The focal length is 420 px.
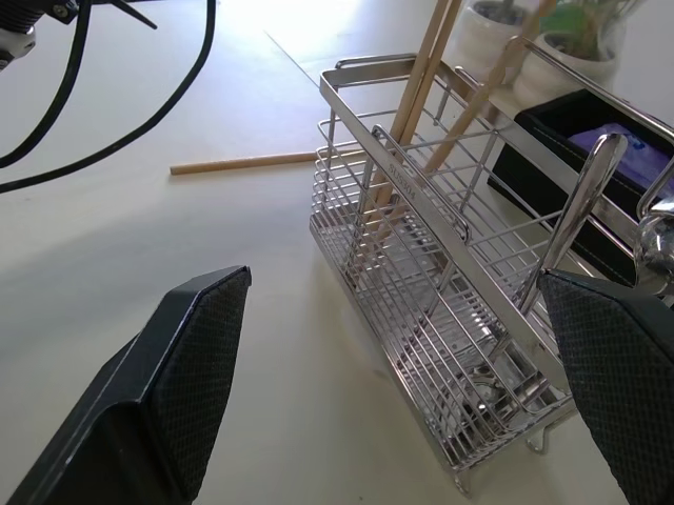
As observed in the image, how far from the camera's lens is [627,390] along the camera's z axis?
0.226 ft

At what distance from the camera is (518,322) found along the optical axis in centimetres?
13.9

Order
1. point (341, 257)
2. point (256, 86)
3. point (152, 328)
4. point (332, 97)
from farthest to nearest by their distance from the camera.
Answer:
point (256, 86)
point (341, 257)
point (332, 97)
point (152, 328)

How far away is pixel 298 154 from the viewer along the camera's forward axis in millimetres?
410

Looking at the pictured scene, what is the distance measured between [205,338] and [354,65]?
209 millimetres

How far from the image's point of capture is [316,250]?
339 millimetres

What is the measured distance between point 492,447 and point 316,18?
659mm

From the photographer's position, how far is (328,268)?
328mm

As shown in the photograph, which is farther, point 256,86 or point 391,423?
point 256,86

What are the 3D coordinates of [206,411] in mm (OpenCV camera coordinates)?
(-22, 28, 73)

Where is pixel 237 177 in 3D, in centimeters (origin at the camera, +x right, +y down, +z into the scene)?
(-8.8, -7.1, 38.6)

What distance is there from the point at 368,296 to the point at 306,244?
7.4 cm

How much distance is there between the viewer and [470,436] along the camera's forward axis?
0.228m

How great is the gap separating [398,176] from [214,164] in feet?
0.812

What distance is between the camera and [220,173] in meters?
0.386

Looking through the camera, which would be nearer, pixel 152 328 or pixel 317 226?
pixel 152 328

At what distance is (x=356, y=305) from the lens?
0.987ft

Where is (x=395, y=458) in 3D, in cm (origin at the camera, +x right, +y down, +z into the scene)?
(3.6, 11.8, 23.7)

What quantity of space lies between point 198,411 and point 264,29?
2.103 feet

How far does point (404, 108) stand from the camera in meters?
0.267

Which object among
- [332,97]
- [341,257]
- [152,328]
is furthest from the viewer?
[341,257]

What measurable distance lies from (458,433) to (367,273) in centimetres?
11.7

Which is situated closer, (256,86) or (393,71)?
(393,71)
